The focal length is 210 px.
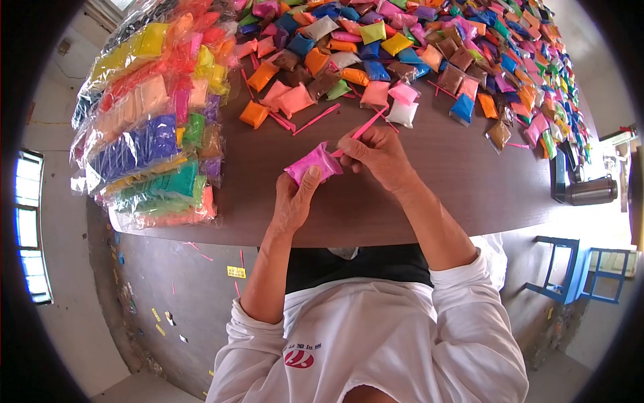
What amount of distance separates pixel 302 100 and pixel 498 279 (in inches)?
36.44

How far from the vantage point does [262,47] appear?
0.372 meters

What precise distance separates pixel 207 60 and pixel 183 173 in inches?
9.03

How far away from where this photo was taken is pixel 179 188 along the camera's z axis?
266mm

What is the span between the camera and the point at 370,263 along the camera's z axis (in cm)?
48.0

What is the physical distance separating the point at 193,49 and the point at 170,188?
10.19 inches

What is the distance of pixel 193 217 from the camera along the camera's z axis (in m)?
0.326

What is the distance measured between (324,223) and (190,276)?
46.56 inches

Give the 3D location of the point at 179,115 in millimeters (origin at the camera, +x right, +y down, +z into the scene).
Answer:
(-240, -131, 239)

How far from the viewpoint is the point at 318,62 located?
1.124ft

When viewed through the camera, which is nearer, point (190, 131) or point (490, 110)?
point (190, 131)

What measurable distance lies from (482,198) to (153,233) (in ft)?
2.508

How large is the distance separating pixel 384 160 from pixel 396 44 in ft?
0.956

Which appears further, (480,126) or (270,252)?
(480,126)

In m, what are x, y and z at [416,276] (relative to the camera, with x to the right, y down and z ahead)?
(0.197, 0.183, 0.430)

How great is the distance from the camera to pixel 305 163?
11.20 inches

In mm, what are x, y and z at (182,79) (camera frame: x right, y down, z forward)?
(-248, -198, 229)

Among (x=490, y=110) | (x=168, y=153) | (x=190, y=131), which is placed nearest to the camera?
(x=168, y=153)

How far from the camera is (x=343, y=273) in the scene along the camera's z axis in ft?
1.502

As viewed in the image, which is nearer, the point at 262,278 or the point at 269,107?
the point at 262,278

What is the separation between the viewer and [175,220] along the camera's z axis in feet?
1.089

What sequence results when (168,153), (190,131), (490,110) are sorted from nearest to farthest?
(168,153) < (190,131) < (490,110)

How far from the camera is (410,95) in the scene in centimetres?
33.3
